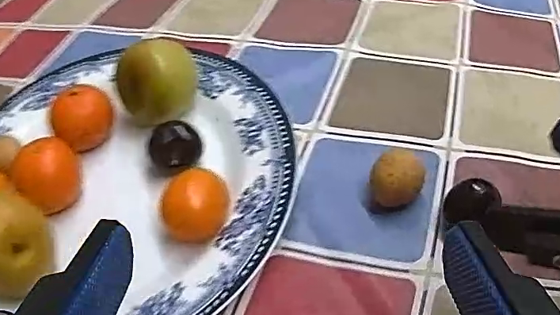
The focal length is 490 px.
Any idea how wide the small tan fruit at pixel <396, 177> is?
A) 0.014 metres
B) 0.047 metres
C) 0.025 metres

C)

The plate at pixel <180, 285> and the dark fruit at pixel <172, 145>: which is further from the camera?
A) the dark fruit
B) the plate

A)

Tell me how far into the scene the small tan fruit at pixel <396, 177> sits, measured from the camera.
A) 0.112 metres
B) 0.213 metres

B)

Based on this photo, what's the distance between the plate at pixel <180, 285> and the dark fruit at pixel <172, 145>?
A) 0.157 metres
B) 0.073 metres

B)

